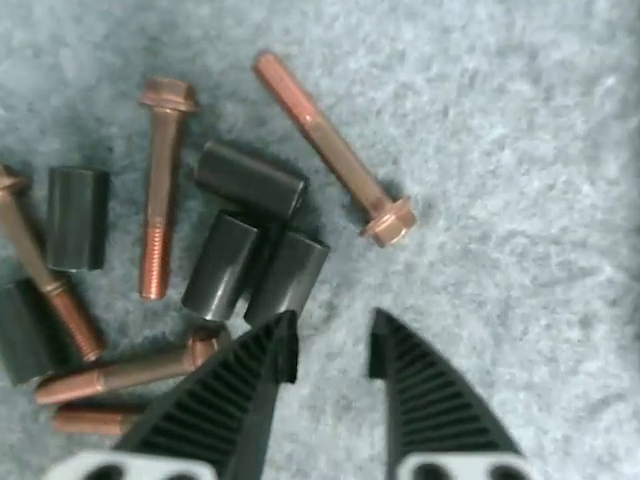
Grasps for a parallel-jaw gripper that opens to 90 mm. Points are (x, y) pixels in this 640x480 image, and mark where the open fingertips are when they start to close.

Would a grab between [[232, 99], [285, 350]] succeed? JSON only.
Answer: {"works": true}

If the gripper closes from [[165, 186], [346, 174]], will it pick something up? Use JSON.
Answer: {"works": true}

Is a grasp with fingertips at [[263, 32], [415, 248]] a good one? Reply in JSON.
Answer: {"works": true}

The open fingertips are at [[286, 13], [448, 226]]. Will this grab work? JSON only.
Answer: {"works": false, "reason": "slips"}

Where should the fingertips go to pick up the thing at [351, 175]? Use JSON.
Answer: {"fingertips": [[260, 36], [410, 250]]}

